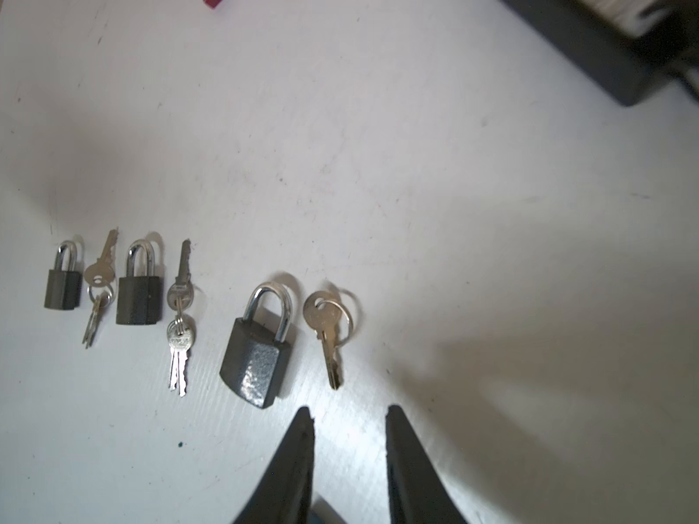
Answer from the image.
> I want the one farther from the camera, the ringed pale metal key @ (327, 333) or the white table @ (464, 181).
ringed pale metal key
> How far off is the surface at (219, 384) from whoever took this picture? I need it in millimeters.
161
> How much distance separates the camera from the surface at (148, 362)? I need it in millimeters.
189
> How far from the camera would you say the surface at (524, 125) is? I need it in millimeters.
106
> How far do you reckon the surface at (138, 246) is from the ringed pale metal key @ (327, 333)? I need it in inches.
5.8
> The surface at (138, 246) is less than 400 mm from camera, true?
Yes
